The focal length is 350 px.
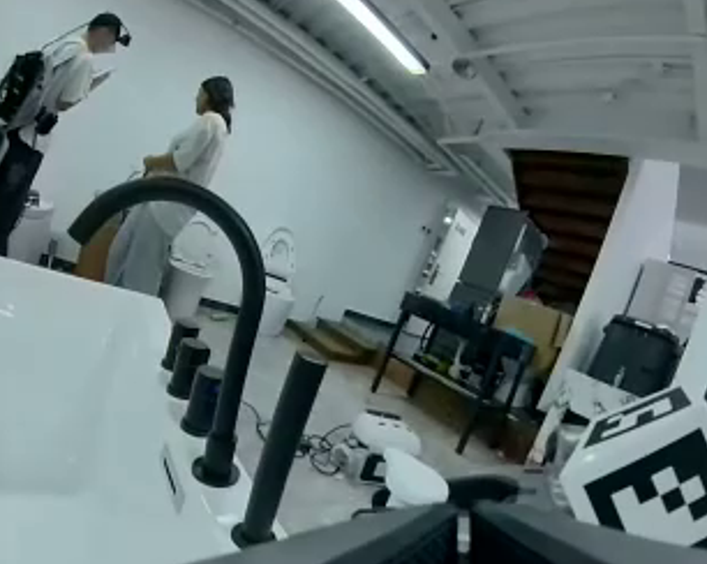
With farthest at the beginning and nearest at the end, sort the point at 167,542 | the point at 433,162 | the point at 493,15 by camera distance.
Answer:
the point at 433,162, the point at 493,15, the point at 167,542

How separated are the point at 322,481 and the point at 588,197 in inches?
137.26

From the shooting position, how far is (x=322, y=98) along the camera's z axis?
141.02 inches

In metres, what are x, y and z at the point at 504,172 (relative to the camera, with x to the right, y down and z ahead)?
(1.720, -1.365, 3.849)

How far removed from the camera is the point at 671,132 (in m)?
1.81

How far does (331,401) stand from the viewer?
7.339 ft

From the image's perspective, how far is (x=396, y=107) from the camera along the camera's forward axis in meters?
3.92

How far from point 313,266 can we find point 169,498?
365.7cm

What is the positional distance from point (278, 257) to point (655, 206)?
12.467ft

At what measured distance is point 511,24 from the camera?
204.2 cm

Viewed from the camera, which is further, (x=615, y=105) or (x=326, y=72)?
(x=326, y=72)

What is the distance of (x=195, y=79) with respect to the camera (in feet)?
9.58

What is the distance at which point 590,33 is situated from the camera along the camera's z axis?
1.71m

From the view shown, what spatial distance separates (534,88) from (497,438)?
9.452 feet

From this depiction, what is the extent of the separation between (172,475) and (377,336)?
13.187ft

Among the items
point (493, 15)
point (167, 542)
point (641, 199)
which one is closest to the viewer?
point (167, 542)

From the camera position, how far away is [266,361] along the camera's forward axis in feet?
8.52

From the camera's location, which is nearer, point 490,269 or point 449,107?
point 490,269

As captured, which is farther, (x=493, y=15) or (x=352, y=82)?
(x=352, y=82)

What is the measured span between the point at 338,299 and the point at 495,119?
2631mm

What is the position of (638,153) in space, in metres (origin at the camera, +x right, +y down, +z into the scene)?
(2.144, -1.129, 2.115)

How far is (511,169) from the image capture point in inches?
142.36

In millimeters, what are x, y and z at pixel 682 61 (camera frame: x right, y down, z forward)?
(1851, -1496, 1382)
